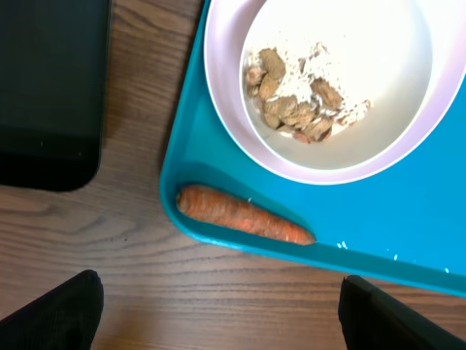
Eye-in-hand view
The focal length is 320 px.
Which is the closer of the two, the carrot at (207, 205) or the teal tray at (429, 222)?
carrot
